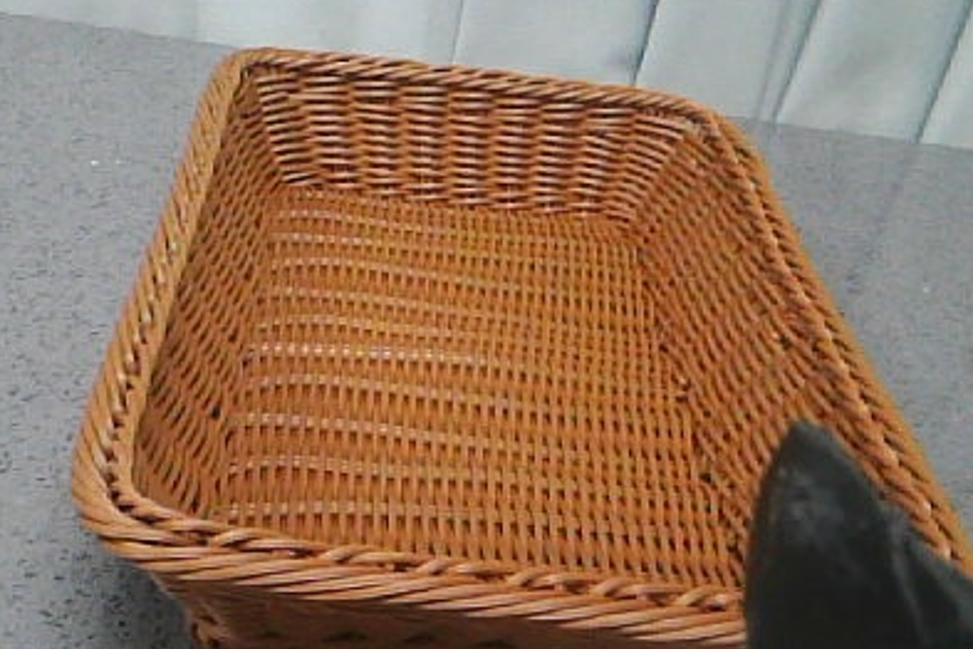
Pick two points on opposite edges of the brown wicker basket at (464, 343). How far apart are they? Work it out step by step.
Physical size ~ 24.6 cm
Edges: (112, 340), (892, 402)
Apparent size = sqrt((892 - 112)**2 + (402 - 340)**2) = 782 px
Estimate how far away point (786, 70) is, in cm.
75.5
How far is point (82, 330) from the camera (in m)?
0.47
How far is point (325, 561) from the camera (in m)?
0.29
